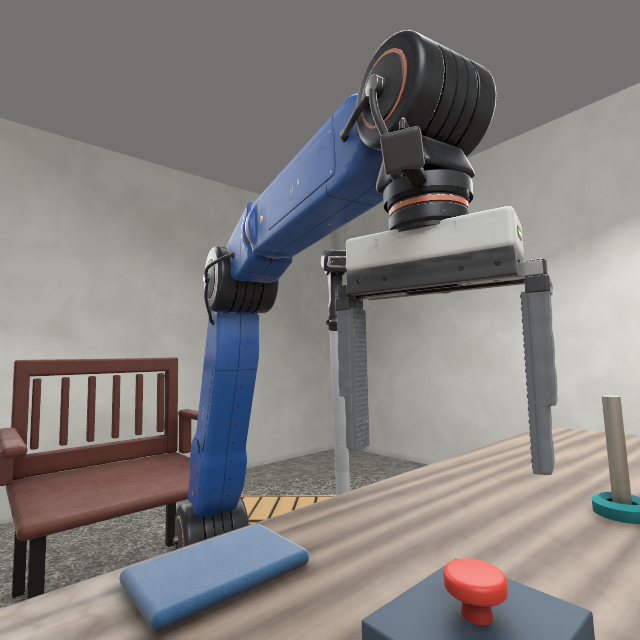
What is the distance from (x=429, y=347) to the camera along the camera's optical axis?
3.645 metres

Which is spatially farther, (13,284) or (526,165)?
(526,165)

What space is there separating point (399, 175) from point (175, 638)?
16.25 inches

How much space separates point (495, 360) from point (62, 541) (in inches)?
124.55

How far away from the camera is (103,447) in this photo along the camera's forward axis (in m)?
2.015

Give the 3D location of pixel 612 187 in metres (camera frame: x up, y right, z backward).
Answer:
(0.885, 1.955, -2.629)

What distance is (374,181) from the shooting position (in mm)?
379

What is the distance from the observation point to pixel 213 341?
29.31 inches

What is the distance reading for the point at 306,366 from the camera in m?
4.238

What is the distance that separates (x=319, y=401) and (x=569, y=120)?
3.296 metres

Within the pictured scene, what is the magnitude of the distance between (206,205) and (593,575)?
376.0 cm

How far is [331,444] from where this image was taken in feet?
14.305

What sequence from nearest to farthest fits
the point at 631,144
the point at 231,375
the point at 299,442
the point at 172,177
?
the point at 231,375 → the point at 631,144 → the point at 172,177 → the point at 299,442

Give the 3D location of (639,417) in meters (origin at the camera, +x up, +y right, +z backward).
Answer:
(-0.612, 2.004, -2.468)

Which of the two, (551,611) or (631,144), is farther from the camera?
(631,144)

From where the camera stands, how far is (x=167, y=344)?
3296 millimetres

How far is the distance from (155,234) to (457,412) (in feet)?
9.824

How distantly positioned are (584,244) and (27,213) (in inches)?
153.28

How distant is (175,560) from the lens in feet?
1.371

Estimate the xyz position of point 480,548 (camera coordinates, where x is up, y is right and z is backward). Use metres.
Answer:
(-0.265, 0.186, -0.457)

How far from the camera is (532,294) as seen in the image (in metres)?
0.262

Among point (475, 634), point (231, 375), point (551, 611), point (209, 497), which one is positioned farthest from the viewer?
point (209, 497)

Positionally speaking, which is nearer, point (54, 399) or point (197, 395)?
point (54, 399)
